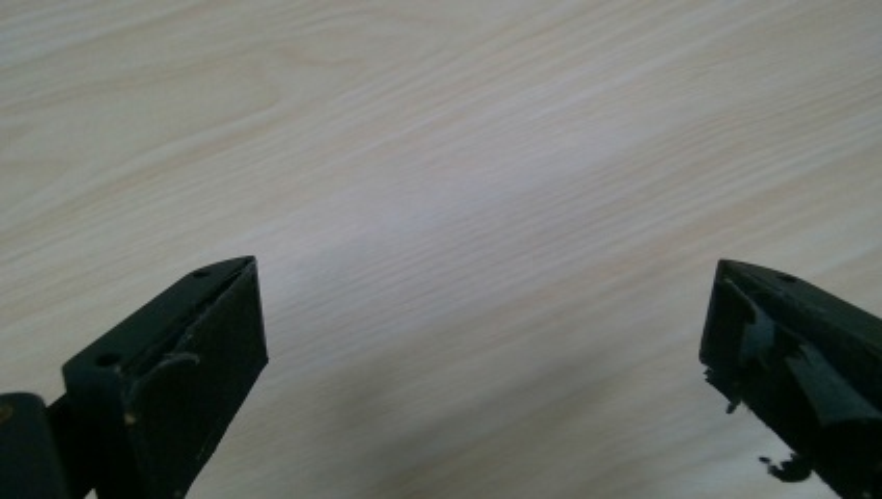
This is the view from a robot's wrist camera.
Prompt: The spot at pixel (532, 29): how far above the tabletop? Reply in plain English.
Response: The spot at pixel (532, 29) is 0.0 cm above the tabletop.

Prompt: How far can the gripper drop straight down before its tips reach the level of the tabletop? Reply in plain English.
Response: The tool tip's height over the tabletop is 1.6 cm.

